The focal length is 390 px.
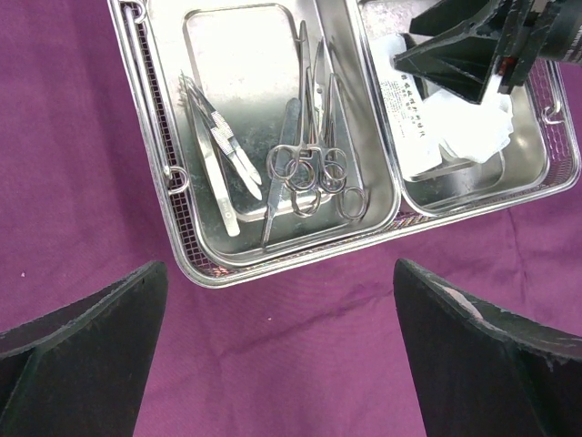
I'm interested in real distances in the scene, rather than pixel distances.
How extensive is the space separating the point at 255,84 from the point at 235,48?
33 mm

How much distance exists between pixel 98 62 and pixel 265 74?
0.424 feet

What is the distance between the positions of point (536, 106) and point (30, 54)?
41.6 cm

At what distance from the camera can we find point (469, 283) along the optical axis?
1.245 feet

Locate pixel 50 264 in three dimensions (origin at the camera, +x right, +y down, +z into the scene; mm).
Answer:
(-173, 33, 277)

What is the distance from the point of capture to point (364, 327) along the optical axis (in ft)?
1.133

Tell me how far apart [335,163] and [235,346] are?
0.558 feet

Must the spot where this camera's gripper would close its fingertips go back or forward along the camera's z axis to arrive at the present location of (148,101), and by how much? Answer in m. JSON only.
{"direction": "forward", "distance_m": 0.093}

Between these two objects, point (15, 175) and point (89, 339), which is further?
point (15, 175)

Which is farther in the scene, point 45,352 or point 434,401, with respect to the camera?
point 434,401

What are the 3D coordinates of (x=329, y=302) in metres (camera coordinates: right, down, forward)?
(0.033, 0.072, 0.337)

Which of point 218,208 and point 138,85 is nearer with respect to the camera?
point 138,85

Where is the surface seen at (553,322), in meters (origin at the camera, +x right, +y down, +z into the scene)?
(0.271, 0.108, 0.407)

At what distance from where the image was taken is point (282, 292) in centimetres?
32.6

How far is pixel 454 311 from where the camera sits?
0.096 metres

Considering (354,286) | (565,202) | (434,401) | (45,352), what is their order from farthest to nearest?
(565,202) > (354,286) > (434,401) > (45,352)

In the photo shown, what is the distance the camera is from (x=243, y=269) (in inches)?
10.27

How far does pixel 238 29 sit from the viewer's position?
1.056ft

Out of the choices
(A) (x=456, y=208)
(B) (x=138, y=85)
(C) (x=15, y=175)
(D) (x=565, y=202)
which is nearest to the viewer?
(B) (x=138, y=85)

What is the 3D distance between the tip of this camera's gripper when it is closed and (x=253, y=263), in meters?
0.118

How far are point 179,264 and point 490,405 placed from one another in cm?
20.1

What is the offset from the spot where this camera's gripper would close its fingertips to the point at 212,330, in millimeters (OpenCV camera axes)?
(-57, 69, 158)

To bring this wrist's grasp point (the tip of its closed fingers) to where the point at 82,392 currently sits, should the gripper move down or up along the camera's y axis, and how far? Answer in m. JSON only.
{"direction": "down", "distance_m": 0.019}

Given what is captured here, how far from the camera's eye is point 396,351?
1.156ft

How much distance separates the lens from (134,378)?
114mm

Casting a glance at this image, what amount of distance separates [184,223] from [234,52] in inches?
6.16

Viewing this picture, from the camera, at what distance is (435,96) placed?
1.187 feet
